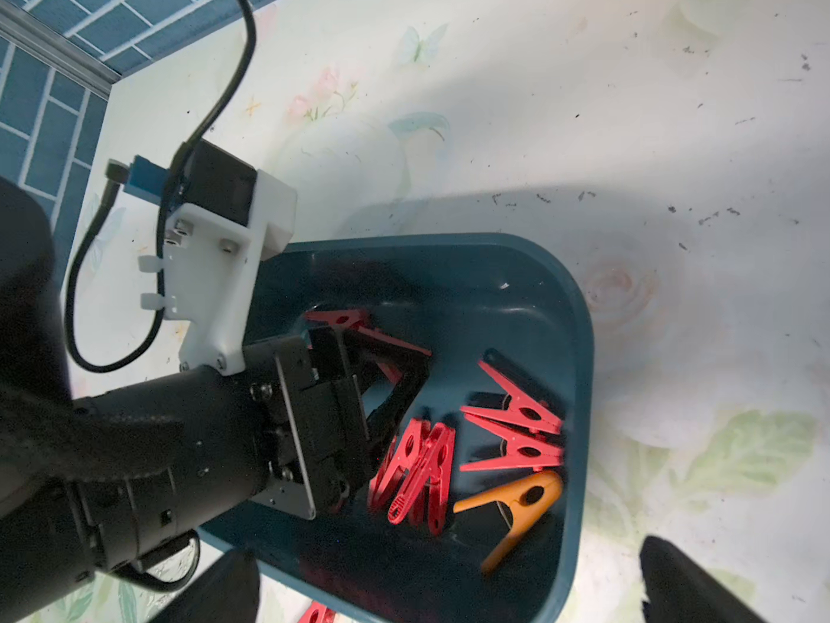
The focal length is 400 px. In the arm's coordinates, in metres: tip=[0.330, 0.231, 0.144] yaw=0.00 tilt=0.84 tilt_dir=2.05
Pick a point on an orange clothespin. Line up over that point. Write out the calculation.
Orange clothespin: pixel (513, 493)
Going straight down, the gripper lands at: (550, 501)
Offset right in the picture ≈ -0.019 m
Offset up in the picture ≈ 0.003 m
Picture right, in the arm's axes = (cos(yaw), sin(yaw)) = (cos(0.00), sin(0.00)) = (1.000, 0.000)
Picture up, in the arm's axes = (-sin(yaw), cos(yaw)) = (0.000, 1.000)
Move = offset right × picture right + offset up × picture up = -0.019 × (1.000, 0.000) + 0.003 × (0.000, 1.000) = (-0.019, 0.003) m
Target = tip + move = (0.330, 0.231) + (-0.019, 0.003) = (0.311, 0.234) m
Length of the move = √((-0.019)² + 0.003²) = 0.019 m
Lined up to begin with (within 0.02 m)? 0.019 < 0.02, so yes
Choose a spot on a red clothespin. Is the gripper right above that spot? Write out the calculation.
Red clothespin: pixel (316, 622)
Going straight down, the gripper lands at: (550, 501)
Offset right in the picture ≈ -0.147 m
Offset up in the picture ≈ -0.074 m
Picture right, in the arm's axes = (cos(yaw), sin(yaw)) = (cos(0.00), sin(0.00)) = (1.000, 0.000)
Picture up, in the arm's axes = (-sin(yaw), cos(yaw)) = (0.000, 1.000)
Move = offset right × picture right + offset up × picture up = -0.147 × (1.000, 0.000) + (-0.074) × (0.000, 1.000) = (-0.147, -0.074) m
Target = tip + move = (0.330, 0.231) + (-0.147, -0.074) = (0.183, 0.157) m
Length of the move = √((-0.147)² + (-0.074)²) = 0.165 m
Lined up (within 0.02 m)? 0.165 ≥ 0.02, so no
